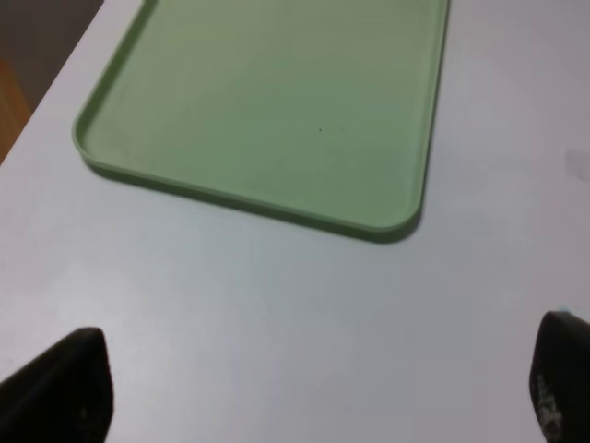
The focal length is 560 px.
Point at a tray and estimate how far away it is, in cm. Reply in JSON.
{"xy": [406, 217], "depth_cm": 40.5}
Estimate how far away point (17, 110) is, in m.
1.06
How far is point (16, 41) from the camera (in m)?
0.90
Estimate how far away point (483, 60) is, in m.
0.51
